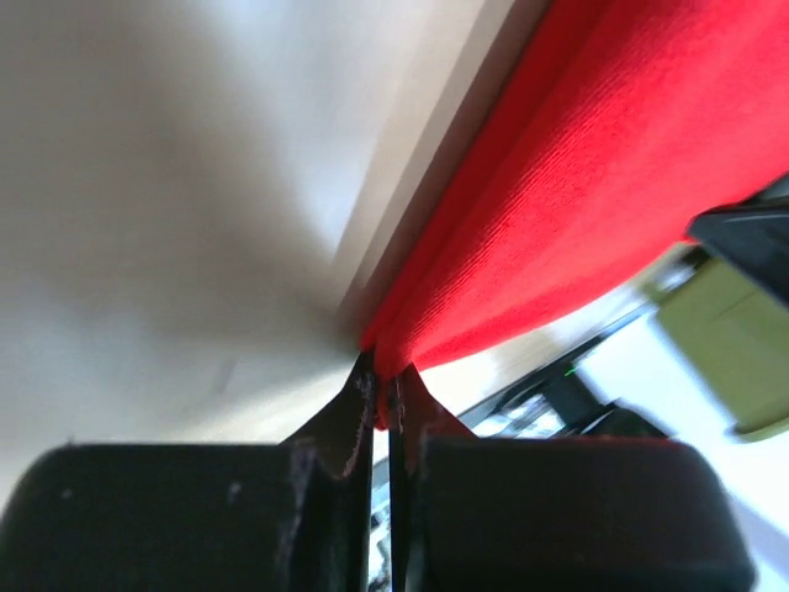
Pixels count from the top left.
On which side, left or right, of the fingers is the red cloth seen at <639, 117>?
right
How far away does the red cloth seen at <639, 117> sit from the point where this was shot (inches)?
4.9 inches
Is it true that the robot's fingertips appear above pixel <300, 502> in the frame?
yes
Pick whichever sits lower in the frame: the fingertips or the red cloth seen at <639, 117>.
the fingertips
